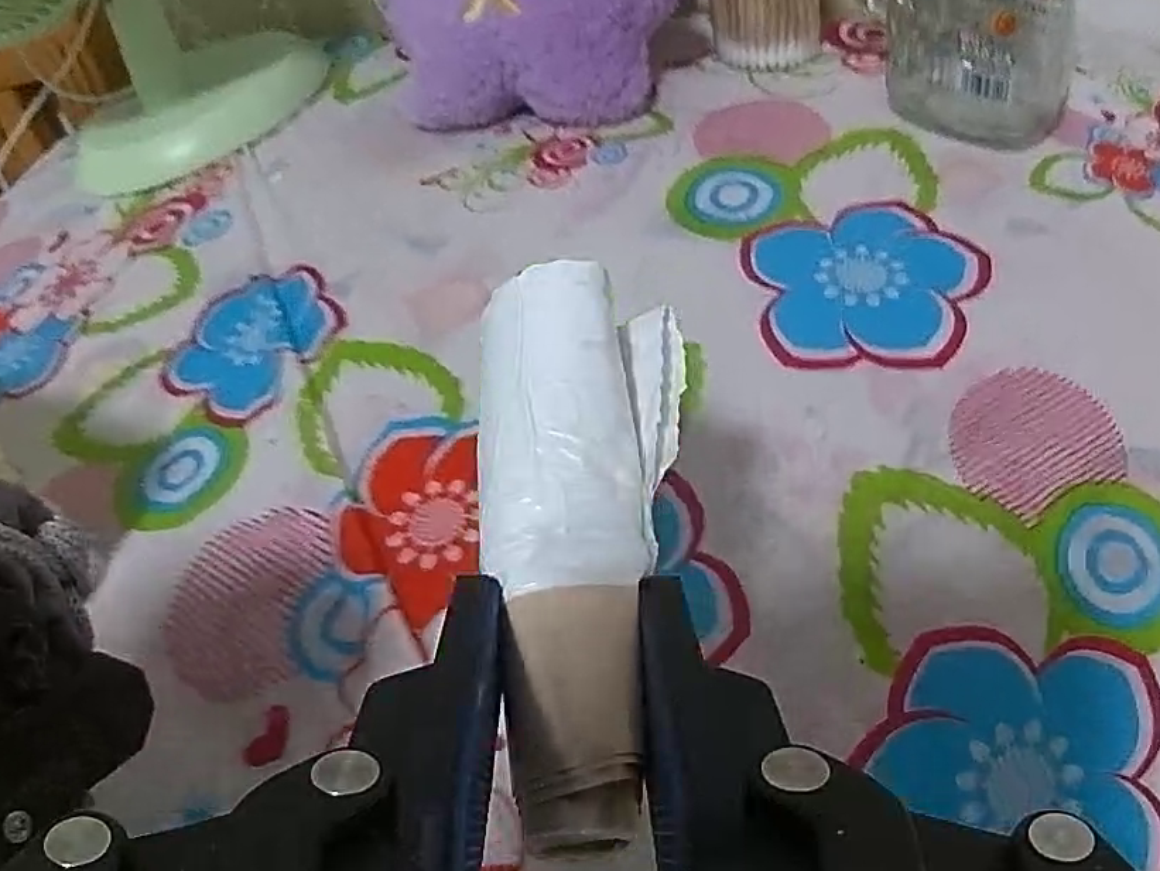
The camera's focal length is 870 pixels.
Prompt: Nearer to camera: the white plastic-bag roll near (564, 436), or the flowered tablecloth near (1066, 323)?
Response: The white plastic-bag roll is in front.

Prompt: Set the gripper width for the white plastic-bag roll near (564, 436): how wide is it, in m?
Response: I'd put it at 0.025 m.

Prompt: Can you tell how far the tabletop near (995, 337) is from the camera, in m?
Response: Its depth is about 0.246 m.

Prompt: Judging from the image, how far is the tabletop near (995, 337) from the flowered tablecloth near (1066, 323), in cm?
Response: Somewhere around 2.7 cm.

